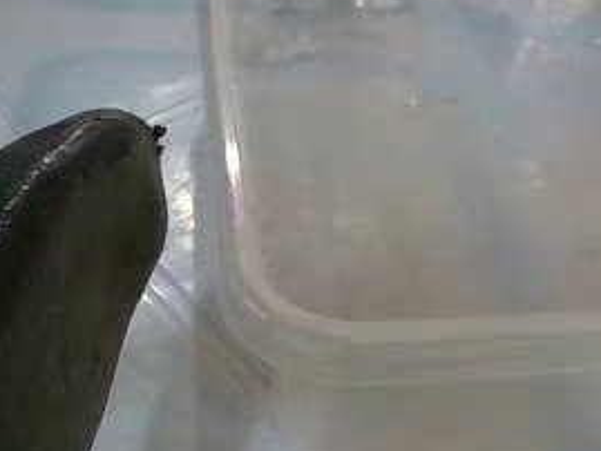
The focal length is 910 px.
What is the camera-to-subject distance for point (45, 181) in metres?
0.078

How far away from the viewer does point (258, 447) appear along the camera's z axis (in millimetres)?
169

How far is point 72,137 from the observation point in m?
0.087

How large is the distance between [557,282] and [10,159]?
0.503 feet

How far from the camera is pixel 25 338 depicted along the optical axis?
0.070 meters

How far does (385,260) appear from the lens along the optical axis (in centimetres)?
21.0

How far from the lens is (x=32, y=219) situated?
0.074 meters

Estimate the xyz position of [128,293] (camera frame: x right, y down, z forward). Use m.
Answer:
(-0.017, 0.007, 0.096)

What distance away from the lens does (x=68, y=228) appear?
0.077 metres

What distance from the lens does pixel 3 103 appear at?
0.253 metres

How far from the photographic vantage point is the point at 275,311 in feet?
0.419

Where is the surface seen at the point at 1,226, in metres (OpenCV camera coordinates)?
(-0.023, 0.000, 0.072)

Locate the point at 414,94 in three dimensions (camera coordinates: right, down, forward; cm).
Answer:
(3.4, -3.8, 26.4)
